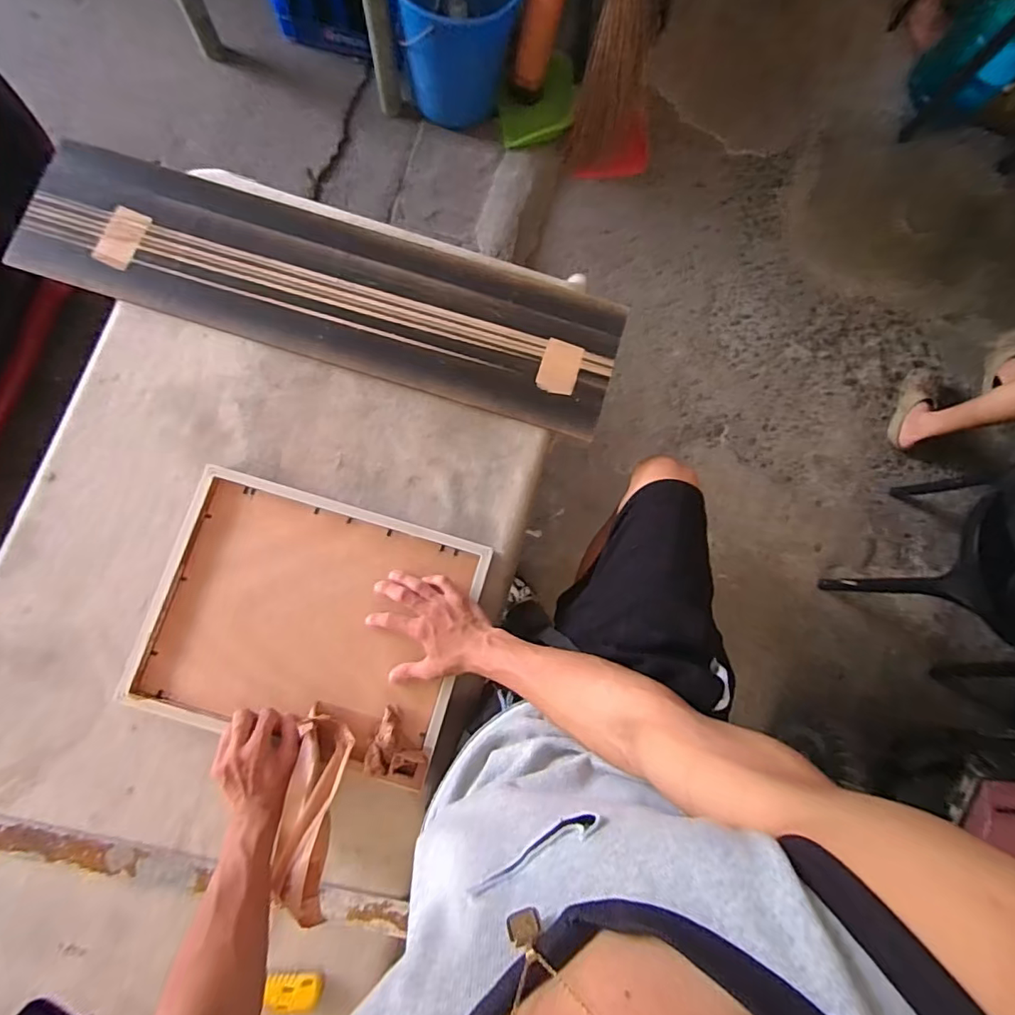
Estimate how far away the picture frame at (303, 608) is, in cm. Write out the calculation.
Edges: (151, 605), (451, 694)
Physical span ≈ 37.9 cm
Apparent span = √((451 - 151)² + (694 - 605)²) = 313 px
Focal length ≈ 530 px
Distance = focal length · physical span / apparent span = 530 · 37.9 / 313 = 64.2 cm
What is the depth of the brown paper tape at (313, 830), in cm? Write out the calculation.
Edges: (327, 713), (291, 917)
Physical span ≈ 22.1 cm
Apparent span = √((327 - 291)² + (917 - 713)²) = 207 px
Distance = focal length · physical span / apparent span = 530 · 22.1 / 207 = 56.6 cm
